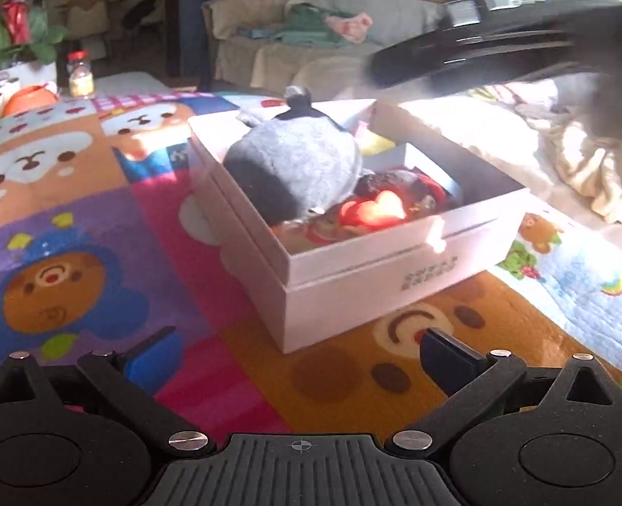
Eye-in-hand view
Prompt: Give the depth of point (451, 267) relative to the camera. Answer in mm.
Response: ~238 mm

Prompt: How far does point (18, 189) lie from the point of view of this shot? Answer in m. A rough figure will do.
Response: ~0.30 m

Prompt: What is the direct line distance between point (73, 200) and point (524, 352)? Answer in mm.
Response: ~383 mm

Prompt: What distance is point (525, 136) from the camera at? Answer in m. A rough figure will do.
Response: ~0.78 m

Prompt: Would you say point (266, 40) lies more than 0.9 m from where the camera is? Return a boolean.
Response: True

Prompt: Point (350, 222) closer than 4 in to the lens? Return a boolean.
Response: False

